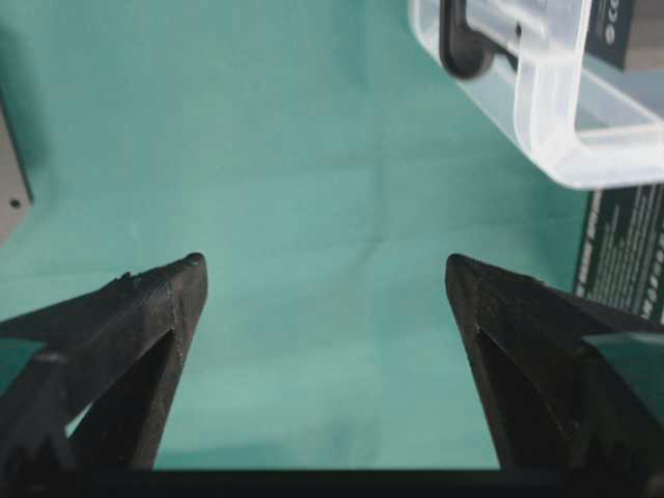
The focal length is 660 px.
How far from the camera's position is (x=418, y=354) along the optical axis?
445 millimetres

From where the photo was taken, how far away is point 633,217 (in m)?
0.355

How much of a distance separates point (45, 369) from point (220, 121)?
0.875 ft

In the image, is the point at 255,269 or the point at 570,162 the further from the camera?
the point at 255,269

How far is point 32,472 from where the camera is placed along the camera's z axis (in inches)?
3.47

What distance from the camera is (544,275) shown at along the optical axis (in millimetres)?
428

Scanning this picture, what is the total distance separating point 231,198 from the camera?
0.369 m

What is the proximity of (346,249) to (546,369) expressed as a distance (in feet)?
0.966

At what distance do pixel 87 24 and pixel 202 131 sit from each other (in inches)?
2.94

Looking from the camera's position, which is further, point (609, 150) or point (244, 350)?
point (244, 350)

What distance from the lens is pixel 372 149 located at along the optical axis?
0.367 m

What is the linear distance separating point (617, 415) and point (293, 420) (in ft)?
1.275

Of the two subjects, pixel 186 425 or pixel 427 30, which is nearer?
pixel 427 30

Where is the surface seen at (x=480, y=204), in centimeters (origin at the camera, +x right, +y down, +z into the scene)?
(9.5, -2.4, 39.4)

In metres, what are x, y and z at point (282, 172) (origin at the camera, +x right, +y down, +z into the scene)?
(-0.022, -0.040, 0.366)

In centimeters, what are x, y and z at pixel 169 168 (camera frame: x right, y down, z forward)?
(-8.2, -4.1, 35.5)

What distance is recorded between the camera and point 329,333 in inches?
16.77

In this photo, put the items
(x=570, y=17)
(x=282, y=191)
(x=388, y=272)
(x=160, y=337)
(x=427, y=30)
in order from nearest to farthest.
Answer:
(x=160, y=337)
(x=570, y=17)
(x=427, y=30)
(x=282, y=191)
(x=388, y=272)

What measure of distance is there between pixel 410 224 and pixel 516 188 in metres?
0.066

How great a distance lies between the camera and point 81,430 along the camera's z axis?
129mm

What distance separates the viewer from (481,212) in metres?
0.397

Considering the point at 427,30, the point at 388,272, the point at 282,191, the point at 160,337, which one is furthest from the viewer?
the point at 388,272

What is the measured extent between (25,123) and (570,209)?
1.028ft
